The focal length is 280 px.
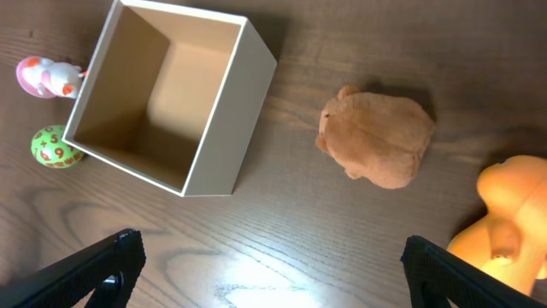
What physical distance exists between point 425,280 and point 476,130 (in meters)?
0.267

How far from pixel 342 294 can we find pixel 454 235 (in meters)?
0.131

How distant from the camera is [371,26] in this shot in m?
0.332

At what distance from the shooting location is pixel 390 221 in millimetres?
297

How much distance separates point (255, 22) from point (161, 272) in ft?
1.197

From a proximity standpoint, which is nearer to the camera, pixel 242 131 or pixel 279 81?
pixel 242 131

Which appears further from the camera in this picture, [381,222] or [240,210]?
[240,210]

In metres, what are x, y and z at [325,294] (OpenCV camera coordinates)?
(0.060, 0.158, 0.307)

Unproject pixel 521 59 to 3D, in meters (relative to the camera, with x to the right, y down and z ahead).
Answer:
(0.255, -0.095, 0.280)

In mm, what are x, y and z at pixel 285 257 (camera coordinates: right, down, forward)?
(17, 122, 326)

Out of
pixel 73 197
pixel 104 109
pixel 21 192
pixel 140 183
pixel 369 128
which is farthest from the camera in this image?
pixel 21 192

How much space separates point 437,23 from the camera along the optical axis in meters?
0.309

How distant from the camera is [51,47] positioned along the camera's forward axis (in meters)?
0.508

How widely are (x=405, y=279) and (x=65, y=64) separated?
561 millimetres

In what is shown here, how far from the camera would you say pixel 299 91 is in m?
0.349

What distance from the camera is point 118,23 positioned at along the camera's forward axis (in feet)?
1.084

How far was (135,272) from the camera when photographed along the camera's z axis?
0.094m

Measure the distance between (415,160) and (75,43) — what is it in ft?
1.879

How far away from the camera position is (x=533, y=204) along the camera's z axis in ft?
0.706

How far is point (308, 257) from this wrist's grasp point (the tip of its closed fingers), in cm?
24.2

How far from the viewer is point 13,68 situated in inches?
21.04

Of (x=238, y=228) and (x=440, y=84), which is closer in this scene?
(x=440, y=84)

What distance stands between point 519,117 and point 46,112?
0.682 m

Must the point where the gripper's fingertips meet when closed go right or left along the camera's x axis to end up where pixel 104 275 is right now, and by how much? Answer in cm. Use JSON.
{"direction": "left", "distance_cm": 4.6}

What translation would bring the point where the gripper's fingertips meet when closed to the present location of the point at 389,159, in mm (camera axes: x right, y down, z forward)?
(102, -29, 142)

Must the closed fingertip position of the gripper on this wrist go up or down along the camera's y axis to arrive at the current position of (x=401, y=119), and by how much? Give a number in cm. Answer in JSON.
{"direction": "up", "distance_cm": 6.4}

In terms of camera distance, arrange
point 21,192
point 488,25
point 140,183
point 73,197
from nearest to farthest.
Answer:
point 488,25
point 140,183
point 73,197
point 21,192
